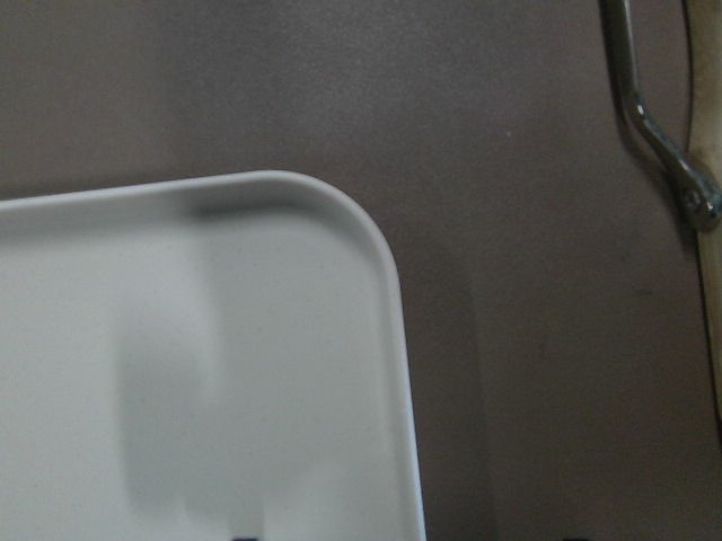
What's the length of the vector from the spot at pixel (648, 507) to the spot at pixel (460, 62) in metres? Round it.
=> 0.14m
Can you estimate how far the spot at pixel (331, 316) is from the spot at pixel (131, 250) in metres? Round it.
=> 0.06m
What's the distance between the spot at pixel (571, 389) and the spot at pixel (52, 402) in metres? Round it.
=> 0.15m
